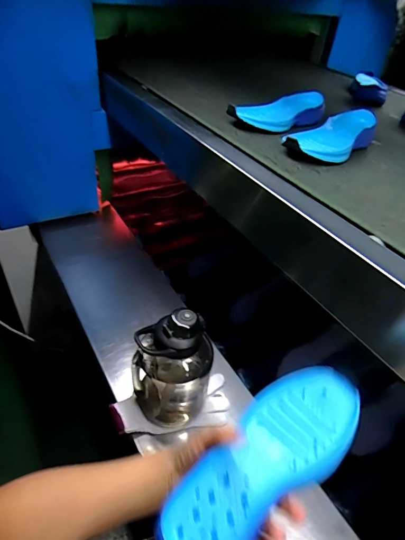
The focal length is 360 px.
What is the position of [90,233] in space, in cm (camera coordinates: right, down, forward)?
(-29.7, -9.7, 96.0)

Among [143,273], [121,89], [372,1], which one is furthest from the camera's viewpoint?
[372,1]

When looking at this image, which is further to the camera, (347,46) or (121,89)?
(347,46)

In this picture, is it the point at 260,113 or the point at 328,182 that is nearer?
the point at 328,182

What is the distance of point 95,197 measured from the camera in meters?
1.038

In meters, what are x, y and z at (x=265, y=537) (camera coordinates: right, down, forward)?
(0.052, 0.222, 0.300)

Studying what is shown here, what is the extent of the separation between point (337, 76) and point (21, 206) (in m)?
1.130

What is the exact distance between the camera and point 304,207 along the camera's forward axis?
1.555ft

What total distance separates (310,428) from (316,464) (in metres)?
0.032

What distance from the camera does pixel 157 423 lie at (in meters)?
0.611

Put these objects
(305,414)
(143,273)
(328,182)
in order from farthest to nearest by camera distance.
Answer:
1. (143,273)
2. (328,182)
3. (305,414)

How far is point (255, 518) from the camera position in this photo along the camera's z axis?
0.310m

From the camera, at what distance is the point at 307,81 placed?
128.6 centimetres

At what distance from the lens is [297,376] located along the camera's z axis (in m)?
0.388

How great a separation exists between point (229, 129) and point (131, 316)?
1.514 feet

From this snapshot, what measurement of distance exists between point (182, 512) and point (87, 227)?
2.576 feet

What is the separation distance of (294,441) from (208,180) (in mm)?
1293

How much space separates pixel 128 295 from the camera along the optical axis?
0.901 meters

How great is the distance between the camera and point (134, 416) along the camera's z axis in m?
0.630

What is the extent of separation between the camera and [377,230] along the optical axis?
0.441 metres

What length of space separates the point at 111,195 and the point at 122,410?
0.721 m

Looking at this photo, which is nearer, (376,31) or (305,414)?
(305,414)

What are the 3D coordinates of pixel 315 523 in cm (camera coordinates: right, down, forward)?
(16.8, 37.8, 53.9)
